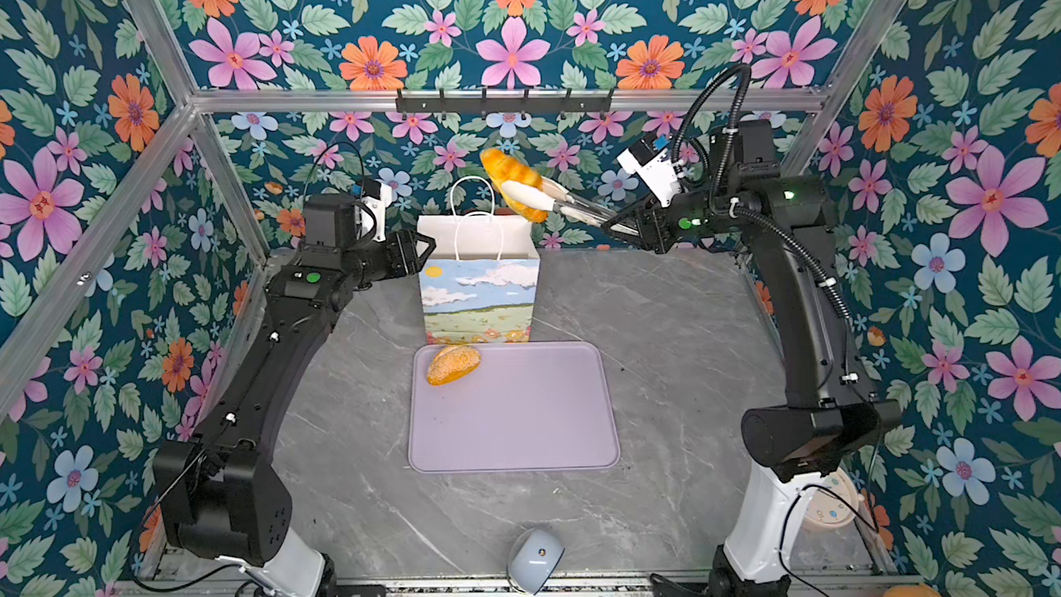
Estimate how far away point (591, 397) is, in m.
1.02
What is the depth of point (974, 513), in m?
0.70
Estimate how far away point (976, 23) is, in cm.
67.9
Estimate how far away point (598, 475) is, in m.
0.89
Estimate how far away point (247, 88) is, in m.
0.94
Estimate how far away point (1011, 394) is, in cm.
65.0
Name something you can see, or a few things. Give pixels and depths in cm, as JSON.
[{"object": "grey computer mouse", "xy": [533, 555], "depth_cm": 72.7}, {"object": "sugared oval bread", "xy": [449, 365], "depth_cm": 97.8}, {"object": "black hook rail", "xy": [484, 105], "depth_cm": 93.9}, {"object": "lilac plastic tray", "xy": [517, 410], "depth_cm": 98.6}]
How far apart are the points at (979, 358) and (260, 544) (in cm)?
92.3
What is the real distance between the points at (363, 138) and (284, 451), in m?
0.63
